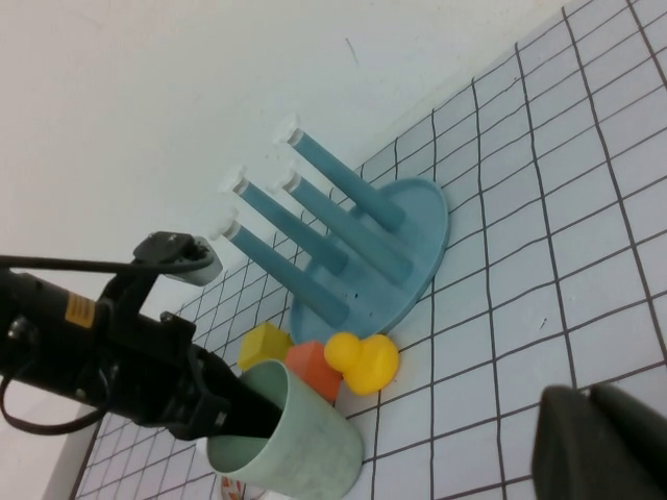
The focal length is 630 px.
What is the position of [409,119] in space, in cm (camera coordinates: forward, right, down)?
(65.2, 8.7, -14.4)

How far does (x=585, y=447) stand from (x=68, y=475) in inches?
35.09

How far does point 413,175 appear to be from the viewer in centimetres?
59.5

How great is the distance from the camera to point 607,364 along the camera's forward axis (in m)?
0.345

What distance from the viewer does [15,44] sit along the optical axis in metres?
0.624

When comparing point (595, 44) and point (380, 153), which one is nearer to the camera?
point (595, 44)

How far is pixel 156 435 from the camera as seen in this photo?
0.700 meters

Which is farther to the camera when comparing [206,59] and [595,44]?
[206,59]

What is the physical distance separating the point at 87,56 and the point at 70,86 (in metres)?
0.044

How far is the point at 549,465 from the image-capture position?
0.104m

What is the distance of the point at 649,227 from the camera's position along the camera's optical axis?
374 millimetres

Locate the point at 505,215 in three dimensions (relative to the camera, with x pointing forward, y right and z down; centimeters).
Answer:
(47.1, 13.5, -3.2)

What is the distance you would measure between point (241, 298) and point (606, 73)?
446 mm

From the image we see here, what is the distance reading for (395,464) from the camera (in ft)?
1.362

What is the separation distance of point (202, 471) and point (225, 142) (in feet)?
1.121

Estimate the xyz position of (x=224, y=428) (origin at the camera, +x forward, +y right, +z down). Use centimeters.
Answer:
(41.7, -6.6, 11.3)

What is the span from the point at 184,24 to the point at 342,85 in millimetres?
160

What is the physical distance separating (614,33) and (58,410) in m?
0.898

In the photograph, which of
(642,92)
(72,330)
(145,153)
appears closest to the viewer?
(72,330)

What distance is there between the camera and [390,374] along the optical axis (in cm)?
45.8

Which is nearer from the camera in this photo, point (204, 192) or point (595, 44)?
point (595, 44)

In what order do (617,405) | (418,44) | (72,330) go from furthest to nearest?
(418,44) > (72,330) > (617,405)

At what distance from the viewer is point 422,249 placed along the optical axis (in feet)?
1.676
